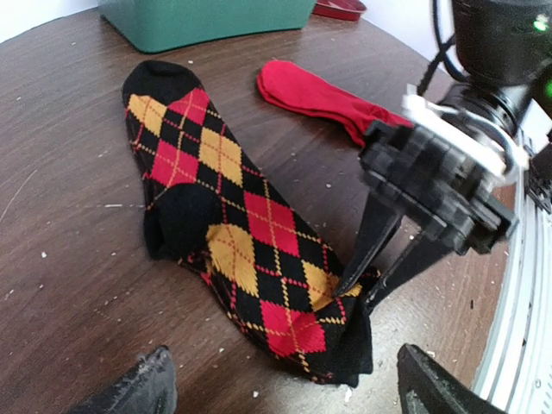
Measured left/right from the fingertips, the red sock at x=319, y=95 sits 33 mm to the right.
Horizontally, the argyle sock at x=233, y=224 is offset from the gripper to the left.
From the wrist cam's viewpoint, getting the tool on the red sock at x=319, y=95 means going up.
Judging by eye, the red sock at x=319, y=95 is 292 mm from the camera.
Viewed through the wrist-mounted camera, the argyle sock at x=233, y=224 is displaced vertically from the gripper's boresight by 5 mm up.
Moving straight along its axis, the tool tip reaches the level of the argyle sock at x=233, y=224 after 98 mm.
